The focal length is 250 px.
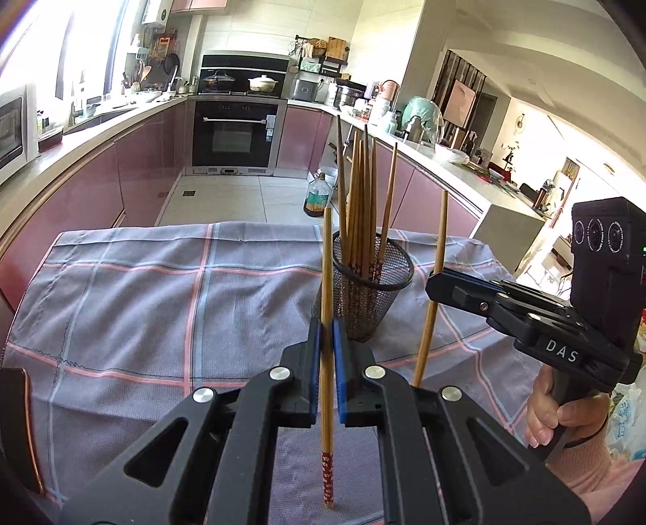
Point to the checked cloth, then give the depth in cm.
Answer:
(162,303), 23.1 cm

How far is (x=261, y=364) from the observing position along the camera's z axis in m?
0.219

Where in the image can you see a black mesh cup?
(363, 299)

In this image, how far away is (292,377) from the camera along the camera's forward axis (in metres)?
0.078

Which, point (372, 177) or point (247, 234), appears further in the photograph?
point (247, 234)

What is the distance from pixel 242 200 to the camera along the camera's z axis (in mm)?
1892

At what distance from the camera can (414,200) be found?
101.2 centimetres

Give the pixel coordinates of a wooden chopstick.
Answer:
(326,263)

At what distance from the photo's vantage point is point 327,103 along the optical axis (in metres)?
2.075

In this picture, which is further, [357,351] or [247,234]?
[247,234]

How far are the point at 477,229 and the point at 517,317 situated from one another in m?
0.744

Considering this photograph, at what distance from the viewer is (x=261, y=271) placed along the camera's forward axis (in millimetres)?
316

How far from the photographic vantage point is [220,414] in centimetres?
6.2

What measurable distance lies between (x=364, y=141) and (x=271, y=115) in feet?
6.951

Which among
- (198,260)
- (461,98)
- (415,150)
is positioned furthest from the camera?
(461,98)

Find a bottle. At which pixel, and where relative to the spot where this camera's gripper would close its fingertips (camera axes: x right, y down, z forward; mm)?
(316, 198), offset (-63, -503, 1694)

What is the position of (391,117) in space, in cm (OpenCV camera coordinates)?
(42.4, -91.7, 136.2)

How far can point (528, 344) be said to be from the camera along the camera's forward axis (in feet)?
0.280

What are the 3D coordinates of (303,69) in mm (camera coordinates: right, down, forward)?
(-229, -2045, 2071)

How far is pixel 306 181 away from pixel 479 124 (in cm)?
334.5

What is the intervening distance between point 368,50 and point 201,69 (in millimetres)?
1656
